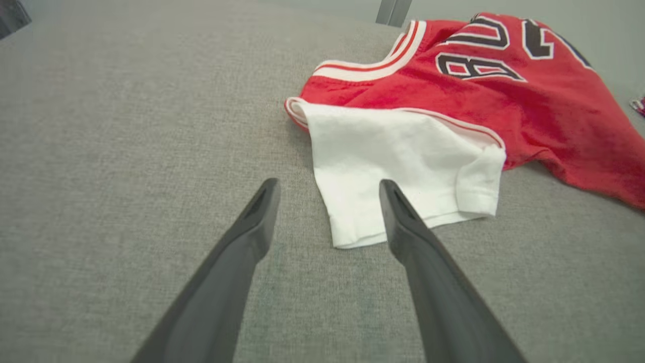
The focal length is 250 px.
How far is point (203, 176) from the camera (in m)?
0.155
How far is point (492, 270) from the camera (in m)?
0.153
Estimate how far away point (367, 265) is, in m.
0.143
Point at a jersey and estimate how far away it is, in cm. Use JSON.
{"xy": [491, 71], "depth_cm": 20.1}
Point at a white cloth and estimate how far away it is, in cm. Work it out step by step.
Pixel: (413, 146)
Edges: (315, 175), (495, 133)
Size in pixels = sqrt((495 - 315)^2 + (175 - 133)^2) = 185 px
Actual size: about 12.9 cm
Distance = focal length * actual size / size in pixels = 250 * 12.9 / 185 = 17.4 cm
